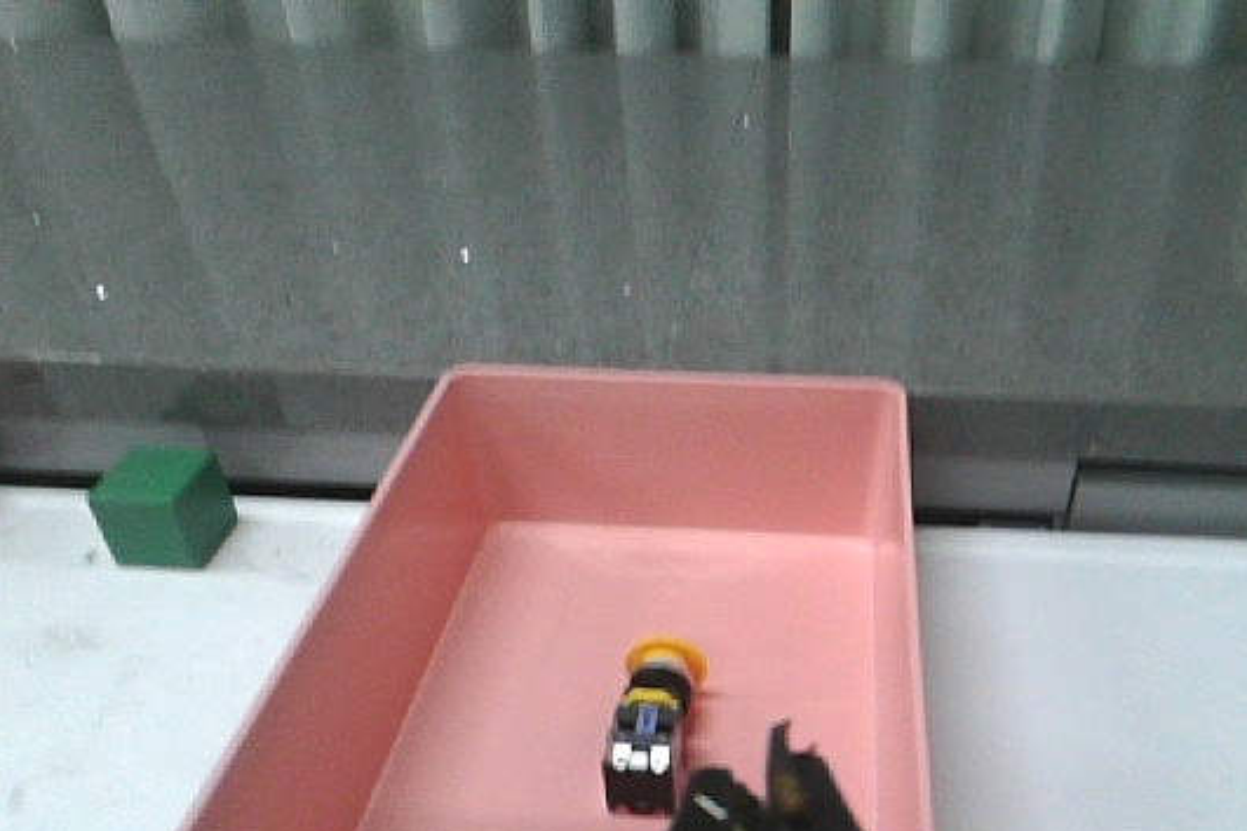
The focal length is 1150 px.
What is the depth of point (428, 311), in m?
0.666
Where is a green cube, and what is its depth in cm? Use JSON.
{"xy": [165, 505], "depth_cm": 59.9}
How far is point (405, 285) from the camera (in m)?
0.691
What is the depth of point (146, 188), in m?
0.799
